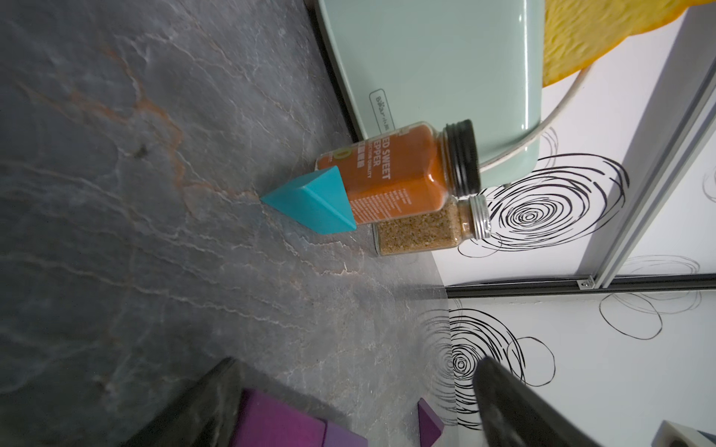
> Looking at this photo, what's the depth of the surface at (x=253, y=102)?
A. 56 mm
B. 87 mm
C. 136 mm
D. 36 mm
C. 136 mm
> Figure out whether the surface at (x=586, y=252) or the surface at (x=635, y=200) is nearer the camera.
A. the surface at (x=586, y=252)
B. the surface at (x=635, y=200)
B. the surface at (x=635, y=200)
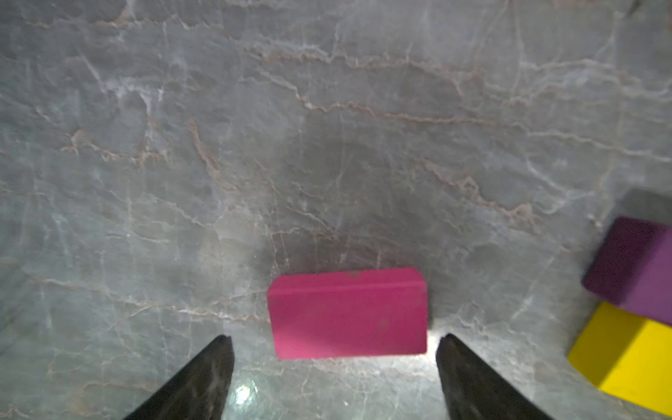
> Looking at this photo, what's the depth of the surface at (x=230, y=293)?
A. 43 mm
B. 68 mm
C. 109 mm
C. 109 mm
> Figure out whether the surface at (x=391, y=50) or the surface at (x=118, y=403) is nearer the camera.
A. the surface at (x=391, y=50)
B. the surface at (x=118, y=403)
A. the surface at (x=391, y=50)
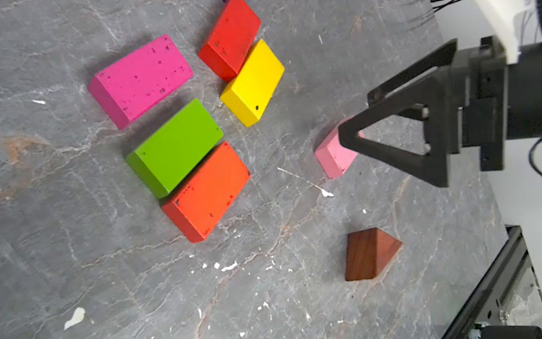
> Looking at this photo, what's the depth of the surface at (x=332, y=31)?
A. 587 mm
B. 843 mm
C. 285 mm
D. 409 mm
D. 409 mm
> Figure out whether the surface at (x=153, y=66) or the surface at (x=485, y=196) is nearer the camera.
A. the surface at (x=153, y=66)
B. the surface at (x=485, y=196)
A. the surface at (x=153, y=66)
